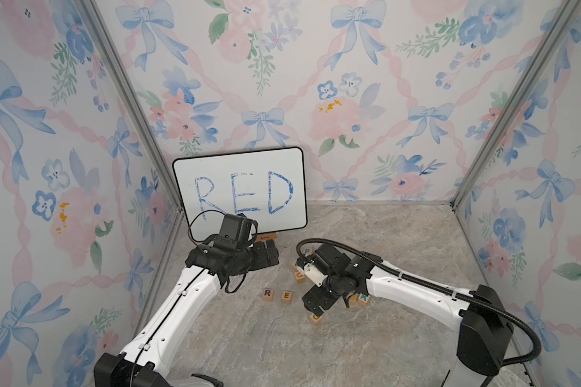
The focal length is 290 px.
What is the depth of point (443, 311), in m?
0.485
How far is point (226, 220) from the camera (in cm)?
60.4
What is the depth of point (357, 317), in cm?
92.3
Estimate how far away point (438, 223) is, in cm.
117.5
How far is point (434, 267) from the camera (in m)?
1.048
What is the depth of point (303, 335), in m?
0.884
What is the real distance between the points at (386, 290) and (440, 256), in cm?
62.6
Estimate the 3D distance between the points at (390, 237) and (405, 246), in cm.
6.1
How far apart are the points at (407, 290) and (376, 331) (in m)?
0.416
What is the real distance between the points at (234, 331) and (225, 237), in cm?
41.7
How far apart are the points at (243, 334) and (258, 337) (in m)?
0.049
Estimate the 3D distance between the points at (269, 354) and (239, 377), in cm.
10.2
